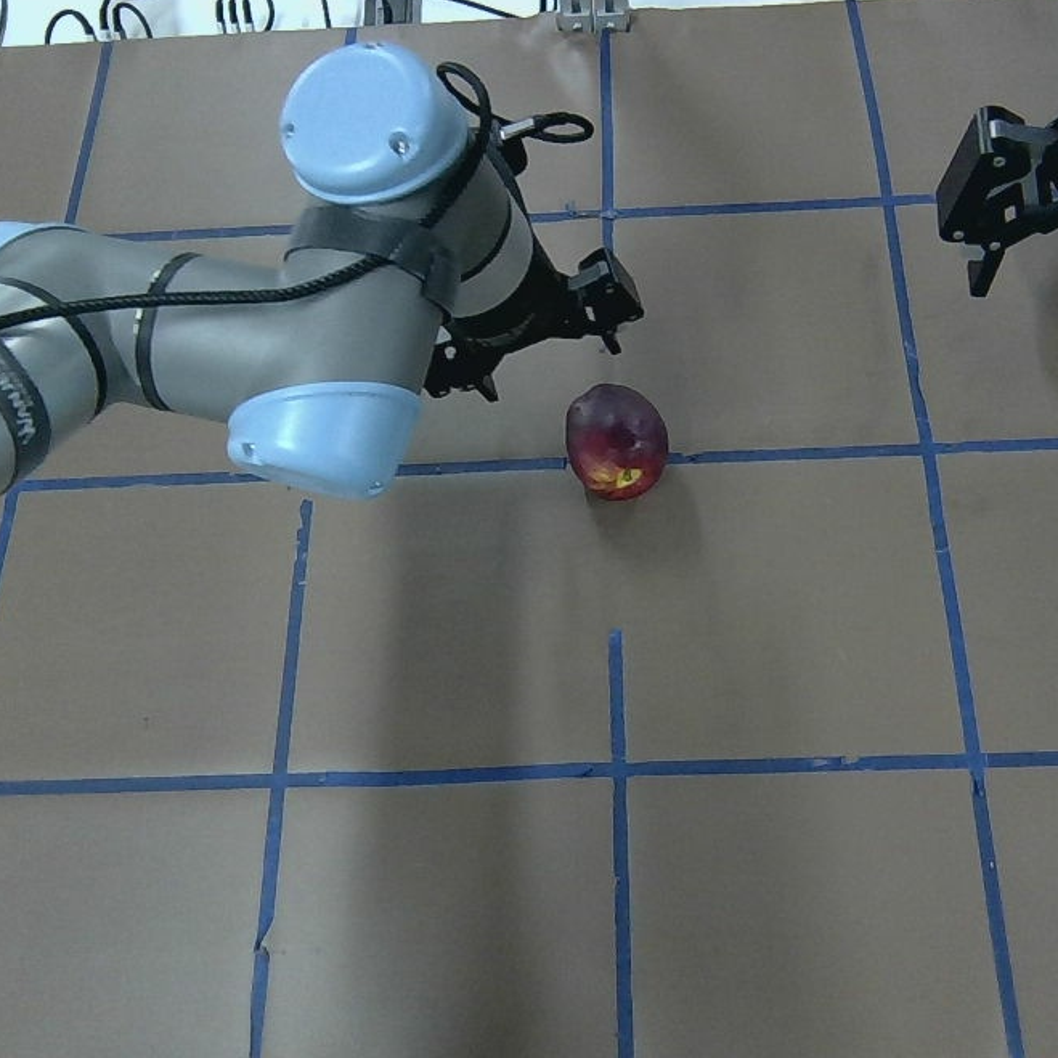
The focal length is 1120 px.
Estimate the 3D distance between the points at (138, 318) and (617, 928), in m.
0.494
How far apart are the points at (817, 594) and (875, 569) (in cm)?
4.8
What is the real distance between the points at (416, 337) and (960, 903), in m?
0.527
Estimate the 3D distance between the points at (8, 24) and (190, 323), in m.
0.975
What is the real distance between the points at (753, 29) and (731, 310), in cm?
30.9
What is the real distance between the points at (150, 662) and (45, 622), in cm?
9.5
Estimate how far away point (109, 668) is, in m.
0.835
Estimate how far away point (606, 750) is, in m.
0.791
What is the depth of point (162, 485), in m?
0.900
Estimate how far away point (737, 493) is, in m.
0.868
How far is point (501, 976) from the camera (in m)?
0.737
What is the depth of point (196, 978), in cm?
74.3
